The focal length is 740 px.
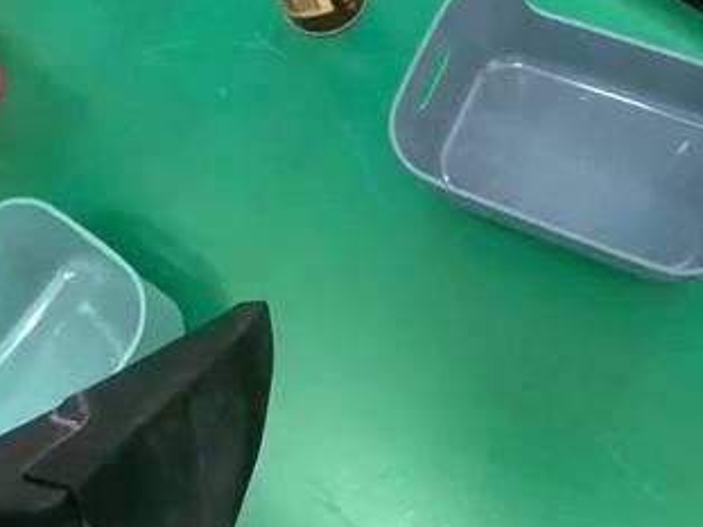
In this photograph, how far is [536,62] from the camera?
35.4 centimetres

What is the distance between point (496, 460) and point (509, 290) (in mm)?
77

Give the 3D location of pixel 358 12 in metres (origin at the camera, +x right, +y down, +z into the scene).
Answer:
(0.004, -0.137, 0.395)

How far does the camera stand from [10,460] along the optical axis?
66 millimetres

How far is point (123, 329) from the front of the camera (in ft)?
1.259

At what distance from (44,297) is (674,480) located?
315 millimetres

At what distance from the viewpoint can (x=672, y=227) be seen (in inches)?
12.79

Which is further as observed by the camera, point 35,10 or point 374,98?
point 35,10

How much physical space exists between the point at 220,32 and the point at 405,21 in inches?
4.21

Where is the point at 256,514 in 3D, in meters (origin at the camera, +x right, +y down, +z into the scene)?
(-0.042, 0.114, 0.350)

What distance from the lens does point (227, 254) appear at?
385 mm

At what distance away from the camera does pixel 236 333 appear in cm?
9.5

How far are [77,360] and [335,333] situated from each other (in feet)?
0.427

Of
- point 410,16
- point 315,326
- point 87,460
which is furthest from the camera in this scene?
point 410,16

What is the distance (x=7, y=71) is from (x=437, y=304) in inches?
11.52

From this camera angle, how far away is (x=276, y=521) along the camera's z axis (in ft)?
1.135

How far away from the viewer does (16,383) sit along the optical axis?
1.285ft

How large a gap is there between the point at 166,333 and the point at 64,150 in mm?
146

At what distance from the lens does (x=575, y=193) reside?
0.342m

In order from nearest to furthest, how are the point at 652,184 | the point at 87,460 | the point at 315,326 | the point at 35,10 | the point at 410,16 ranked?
the point at 87,460 → the point at 652,184 → the point at 315,326 → the point at 410,16 → the point at 35,10

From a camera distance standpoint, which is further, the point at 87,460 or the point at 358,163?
the point at 358,163

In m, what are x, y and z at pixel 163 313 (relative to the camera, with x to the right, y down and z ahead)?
(-0.082, 0.021, 0.341)

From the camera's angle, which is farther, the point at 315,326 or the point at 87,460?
the point at 315,326
